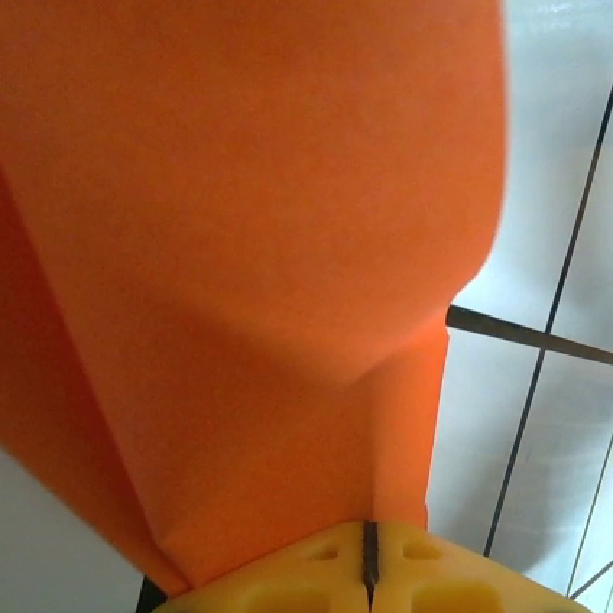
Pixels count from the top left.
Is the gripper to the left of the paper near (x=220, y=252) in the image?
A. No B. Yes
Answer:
A. No
